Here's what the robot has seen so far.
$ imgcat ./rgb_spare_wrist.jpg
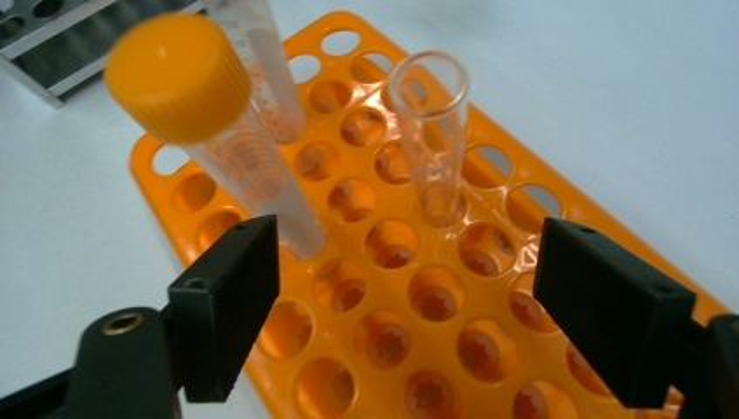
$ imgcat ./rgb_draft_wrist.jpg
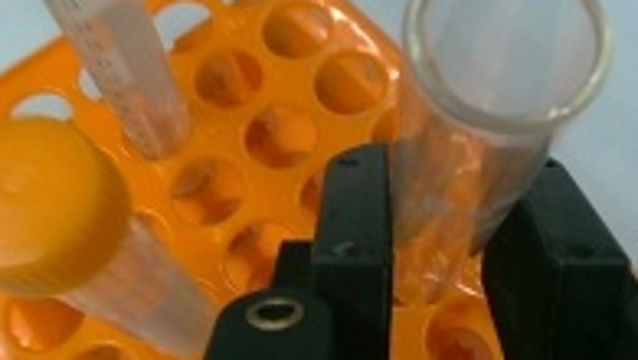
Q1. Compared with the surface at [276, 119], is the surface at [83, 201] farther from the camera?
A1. Nope

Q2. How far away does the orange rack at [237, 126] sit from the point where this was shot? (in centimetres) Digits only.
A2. 18.0

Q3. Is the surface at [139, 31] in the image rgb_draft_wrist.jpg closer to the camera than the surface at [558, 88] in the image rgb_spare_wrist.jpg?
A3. Yep

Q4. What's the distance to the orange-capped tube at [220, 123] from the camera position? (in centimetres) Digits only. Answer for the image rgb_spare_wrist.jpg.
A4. 6.0

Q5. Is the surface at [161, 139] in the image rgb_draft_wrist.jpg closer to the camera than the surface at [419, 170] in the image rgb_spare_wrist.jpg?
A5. Nope

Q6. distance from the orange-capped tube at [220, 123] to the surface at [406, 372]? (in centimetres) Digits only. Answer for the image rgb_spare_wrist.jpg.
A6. 8.9

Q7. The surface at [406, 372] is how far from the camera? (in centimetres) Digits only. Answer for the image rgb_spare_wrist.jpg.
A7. 11.3

